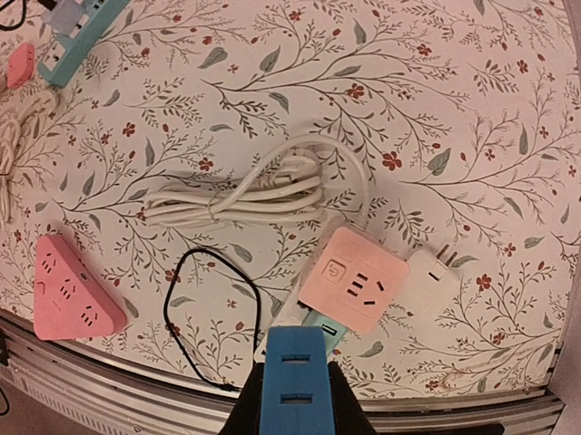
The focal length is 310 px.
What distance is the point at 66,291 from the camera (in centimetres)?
28.8

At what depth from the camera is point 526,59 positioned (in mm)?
256

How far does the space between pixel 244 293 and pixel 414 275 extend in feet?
0.54

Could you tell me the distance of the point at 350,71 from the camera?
0.912ft

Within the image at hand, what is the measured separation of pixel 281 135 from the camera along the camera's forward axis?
0.29 m

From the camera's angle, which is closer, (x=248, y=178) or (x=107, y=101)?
(x=248, y=178)

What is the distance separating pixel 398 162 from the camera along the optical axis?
0.919ft

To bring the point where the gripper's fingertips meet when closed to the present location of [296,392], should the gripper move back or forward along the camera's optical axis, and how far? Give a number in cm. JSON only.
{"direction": "back", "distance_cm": 2.8}

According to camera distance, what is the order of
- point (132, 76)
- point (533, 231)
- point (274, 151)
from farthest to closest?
1. point (132, 76)
2. point (533, 231)
3. point (274, 151)

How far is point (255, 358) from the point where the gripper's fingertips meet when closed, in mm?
235

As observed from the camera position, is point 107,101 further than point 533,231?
Yes

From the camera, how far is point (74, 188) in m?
0.31

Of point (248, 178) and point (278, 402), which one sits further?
point (248, 178)

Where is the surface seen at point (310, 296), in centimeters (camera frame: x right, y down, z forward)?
(1.3, 5.4, 20.3)

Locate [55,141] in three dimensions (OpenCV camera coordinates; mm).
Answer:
(-306, -96, 314)

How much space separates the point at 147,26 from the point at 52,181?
0.752 ft

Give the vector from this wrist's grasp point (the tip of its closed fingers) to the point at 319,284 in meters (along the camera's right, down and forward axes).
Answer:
(0.017, -0.007, 0.109)

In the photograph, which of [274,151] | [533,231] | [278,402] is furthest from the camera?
[533,231]

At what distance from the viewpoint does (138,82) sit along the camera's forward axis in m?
0.30

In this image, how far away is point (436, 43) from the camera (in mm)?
267

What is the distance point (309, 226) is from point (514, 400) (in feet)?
1.20

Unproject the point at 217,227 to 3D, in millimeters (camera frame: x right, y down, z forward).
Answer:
(-73, 11, 300)

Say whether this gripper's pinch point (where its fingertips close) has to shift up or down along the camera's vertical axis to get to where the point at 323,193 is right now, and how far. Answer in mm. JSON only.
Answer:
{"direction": "up", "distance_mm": 73}

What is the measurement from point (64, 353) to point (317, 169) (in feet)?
1.43

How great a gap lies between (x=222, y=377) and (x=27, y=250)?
329 mm

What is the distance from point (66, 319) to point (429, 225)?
41.5 centimetres

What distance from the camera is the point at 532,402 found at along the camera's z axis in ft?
0.93
